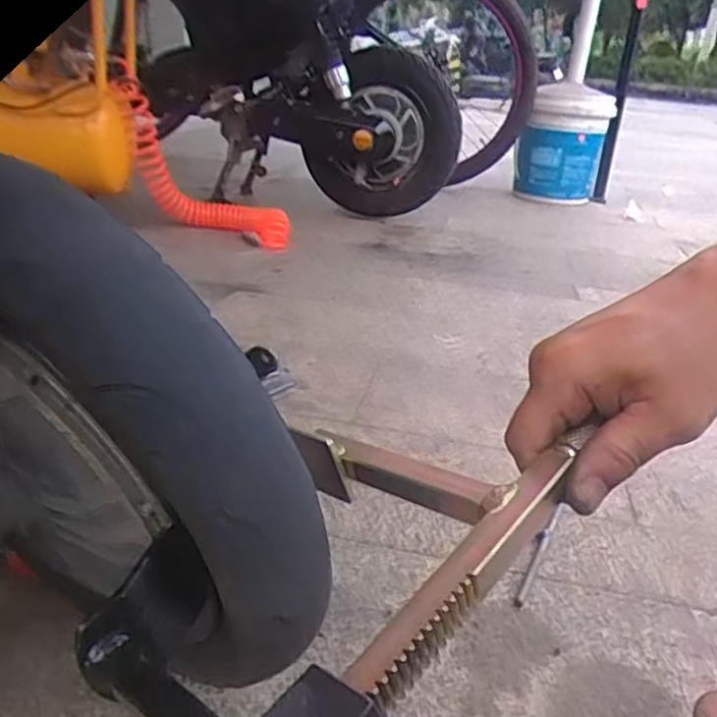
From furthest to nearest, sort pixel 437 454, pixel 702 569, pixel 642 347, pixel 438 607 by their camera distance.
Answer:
pixel 437 454 > pixel 702 569 > pixel 642 347 > pixel 438 607

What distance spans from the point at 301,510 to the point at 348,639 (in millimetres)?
234

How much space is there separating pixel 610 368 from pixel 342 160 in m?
1.28

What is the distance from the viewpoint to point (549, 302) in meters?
1.22

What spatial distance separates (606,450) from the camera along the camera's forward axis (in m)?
0.29

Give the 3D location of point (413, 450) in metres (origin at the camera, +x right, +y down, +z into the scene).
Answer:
(0.059, 0.099, 0.742)

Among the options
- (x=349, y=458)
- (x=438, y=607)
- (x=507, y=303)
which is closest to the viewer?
(x=438, y=607)

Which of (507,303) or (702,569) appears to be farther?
(507,303)

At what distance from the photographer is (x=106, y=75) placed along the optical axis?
123.5cm

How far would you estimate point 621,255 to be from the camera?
157.3 centimetres

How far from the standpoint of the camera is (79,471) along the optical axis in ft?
1.03

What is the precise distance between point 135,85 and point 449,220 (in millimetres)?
755

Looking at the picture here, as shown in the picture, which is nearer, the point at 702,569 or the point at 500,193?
the point at 702,569

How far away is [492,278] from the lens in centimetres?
131.2

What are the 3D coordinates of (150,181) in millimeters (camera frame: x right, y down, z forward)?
(-397, -339, 1315)

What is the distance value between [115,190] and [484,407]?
0.86 m

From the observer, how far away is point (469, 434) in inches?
30.53

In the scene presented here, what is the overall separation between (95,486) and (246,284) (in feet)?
2.77

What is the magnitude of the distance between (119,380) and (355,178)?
1345 millimetres

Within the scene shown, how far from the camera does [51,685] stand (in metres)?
0.45

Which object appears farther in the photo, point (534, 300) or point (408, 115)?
point (408, 115)

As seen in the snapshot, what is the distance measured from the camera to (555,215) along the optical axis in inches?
74.84

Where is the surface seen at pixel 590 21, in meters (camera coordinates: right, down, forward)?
(0.706, -1.025, 2.091)
